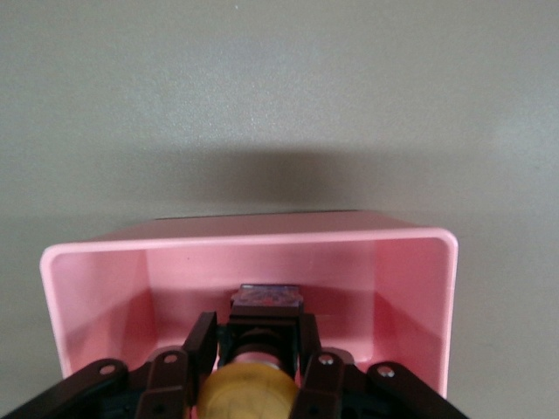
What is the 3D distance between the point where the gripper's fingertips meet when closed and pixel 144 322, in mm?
66

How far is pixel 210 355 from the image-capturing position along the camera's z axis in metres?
0.15

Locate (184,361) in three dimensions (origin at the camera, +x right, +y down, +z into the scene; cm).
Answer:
(-3.3, 5.2, 11.5)

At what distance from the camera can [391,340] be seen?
0.574 feet

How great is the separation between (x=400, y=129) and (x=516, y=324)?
140mm

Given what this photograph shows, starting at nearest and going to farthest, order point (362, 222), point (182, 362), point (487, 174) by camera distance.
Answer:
1. point (182, 362)
2. point (362, 222)
3. point (487, 174)

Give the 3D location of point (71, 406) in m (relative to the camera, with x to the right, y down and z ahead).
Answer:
(-0.059, 0.055, 0.094)

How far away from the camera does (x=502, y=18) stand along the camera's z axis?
0.17 m

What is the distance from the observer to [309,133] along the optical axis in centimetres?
17.8

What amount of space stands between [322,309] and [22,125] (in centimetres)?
18.8

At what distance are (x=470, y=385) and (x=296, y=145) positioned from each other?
0.604ft

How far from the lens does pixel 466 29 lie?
0.17 meters

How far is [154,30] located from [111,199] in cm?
8.9

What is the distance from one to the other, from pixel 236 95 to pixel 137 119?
52 mm

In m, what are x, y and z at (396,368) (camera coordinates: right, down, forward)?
(0.037, 0.051, 0.108)

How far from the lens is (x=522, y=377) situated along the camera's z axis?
0.21 metres

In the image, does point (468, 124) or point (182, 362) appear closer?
point (182, 362)

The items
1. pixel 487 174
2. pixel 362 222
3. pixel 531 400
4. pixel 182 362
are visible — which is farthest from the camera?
pixel 531 400

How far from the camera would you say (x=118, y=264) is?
0.515ft

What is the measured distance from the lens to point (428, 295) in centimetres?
13.7

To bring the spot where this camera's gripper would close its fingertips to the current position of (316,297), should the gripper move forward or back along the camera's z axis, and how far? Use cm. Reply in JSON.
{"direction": "forward", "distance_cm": 3.0}

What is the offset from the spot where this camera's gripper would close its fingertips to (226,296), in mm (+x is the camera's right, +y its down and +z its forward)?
(-20, -11, 28)

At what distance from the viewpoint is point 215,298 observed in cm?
19.2

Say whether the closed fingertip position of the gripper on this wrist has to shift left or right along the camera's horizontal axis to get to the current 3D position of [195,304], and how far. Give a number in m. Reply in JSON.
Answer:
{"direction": "left", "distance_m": 0.038}

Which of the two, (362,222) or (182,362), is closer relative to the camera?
(182,362)

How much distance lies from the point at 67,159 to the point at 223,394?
0.14 m

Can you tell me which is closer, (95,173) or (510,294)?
(95,173)
